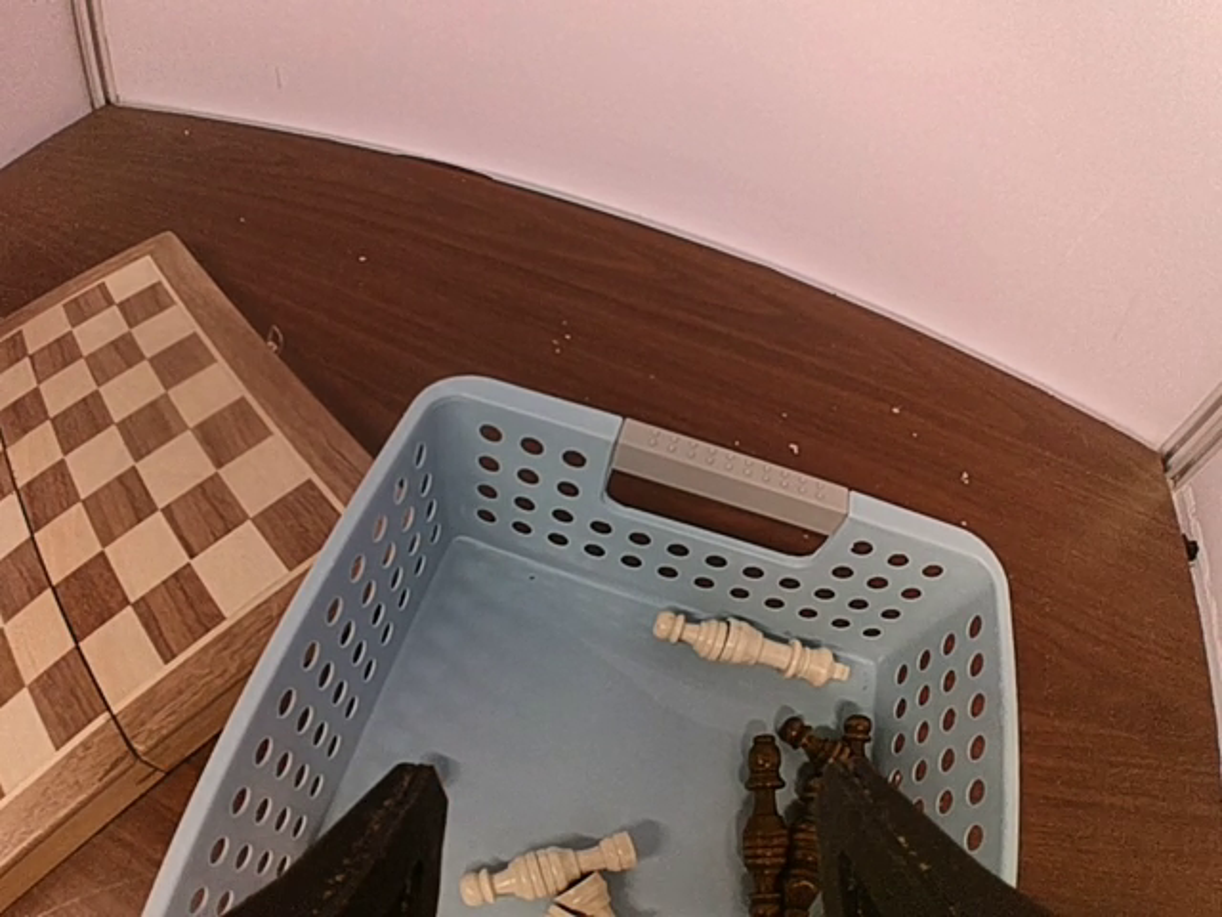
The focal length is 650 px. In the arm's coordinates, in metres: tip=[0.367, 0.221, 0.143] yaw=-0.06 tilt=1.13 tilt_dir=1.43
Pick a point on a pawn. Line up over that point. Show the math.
Pawn: pixel (541, 874)
Spot straight below the gripper: (572, 858)
Error right in the image ≈ -0.011 m
Error up in the image ≈ -0.006 m
Image right, in the arm's axes = (cos(yaw), sin(yaw)) = (cos(-0.06), sin(-0.06)) = (0.998, -0.060)
Image up, in the arm's axes = (-sin(yaw), cos(yaw)) = (0.060, 0.998)
Move = error right × image right + error up × image up = -0.011 × (0.998, -0.060) + (-0.006) × (0.060, 0.998) = (-0.011, -0.005) m
Target = tip + move = (0.367, 0.221) + (-0.011, -0.005) = (0.356, 0.216) m
Length of the move = √((-0.011)² + (-0.005)²) = 0.012 m
Already lined up (within 0.02 m)? 0.012 < 0.02, so yes
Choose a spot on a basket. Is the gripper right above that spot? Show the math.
Basket: pixel (464, 631)
Spot straight below the gripper: (572, 858)
Error right in the image ≈ -0.043 m
Error up in the image ≈ 0.085 m
Image right, in the arm's axes = (cos(yaw), sin(yaw)) = (cos(-0.06), sin(-0.06)) = (0.998, -0.060)
Image up, in the arm's axes = (-sin(yaw), cos(yaw)) = (0.060, 0.998)
Move = error right × image right + error up × image up = -0.043 × (0.998, -0.060) + 0.085 × (0.060, 0.998) = (-0.038, 0.087) m
Target = tip + move = (0.367, 0.221) + (-0.038, 0.087) = (0.329, 0.308) m
Length of the move = √((-0.038)² + 0.087²) = 0.095 m
Lined up (within 0.02 m)? 0.095 ≥ 0.02, so no
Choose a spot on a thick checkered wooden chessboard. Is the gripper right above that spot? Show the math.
Thick checkered wooden chessboard: pixel (180, 482)
Spot straight below the gripper: (572, 858)
Error right in the image ≈ -0.170 m
Error up in the image ≈ 0.120 m
Image right, in the arm's axes = (cos(yaw), sin(yaw)) = (cos(-0.06), sin(-0.06)) = (0.998, -0.060)
Image up, in the arm's axes = (-sin(yaw), cos(yaw)) = (0.060, 0.998)
Move = error right × image right + error up × image up = -0.170 × (0.998, -0.060) + 0.120 × (0.060, 0.998) = (-0.162, 0.130) m
Target = tip + move = (0.367, 0.221) + (-0.162, 0.130) = (0.205, 0.351) m
Length of the move = √((-0.162)² + 0.130²) = 0.208 m
Lined up (within 0.02 m)? 0.208 ≥ 0.02, so no
